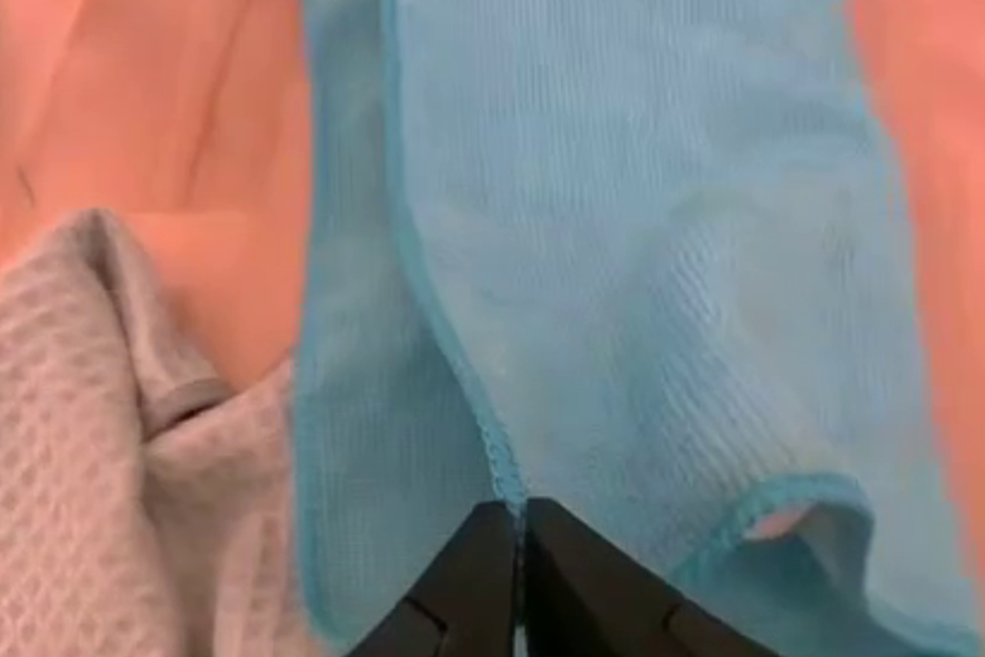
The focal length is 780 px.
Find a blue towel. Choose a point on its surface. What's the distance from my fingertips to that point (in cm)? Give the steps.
Where the fingertips would meet: pixel (512, 532), depth ~ 10.9 cm
Blue towel: pixel (655, 68), depth ~ 20.7 cm
Ahead = object depth - fingertip depth = 20.7 - 10.9 = 9.8 cm
Right of the fingertips ~ 4.8 cm
Down from the fingertips ~ -10.7 cm
Straight-line distance = sqrt(ahead**2 + right**2 + down**2) = sqrt(9.8**2 + 4.8**2 + (-10.7)**2) = 15.3 cm
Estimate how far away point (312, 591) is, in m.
0.168
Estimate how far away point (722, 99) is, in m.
0.202
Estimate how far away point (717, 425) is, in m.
0.143
